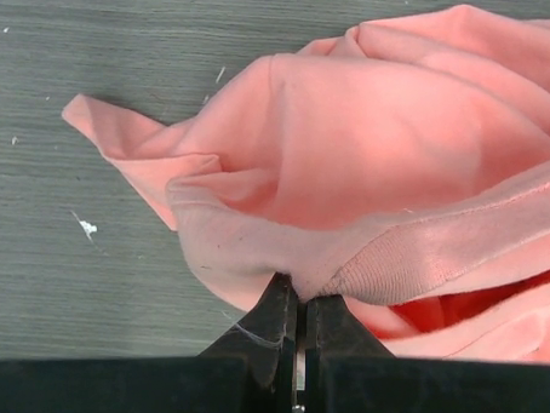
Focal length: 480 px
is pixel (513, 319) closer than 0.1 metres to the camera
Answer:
no
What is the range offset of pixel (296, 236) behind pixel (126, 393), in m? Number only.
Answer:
0.111
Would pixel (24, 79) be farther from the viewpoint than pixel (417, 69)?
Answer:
yes
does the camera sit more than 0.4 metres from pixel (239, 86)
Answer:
no
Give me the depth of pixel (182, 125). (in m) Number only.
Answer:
0.273
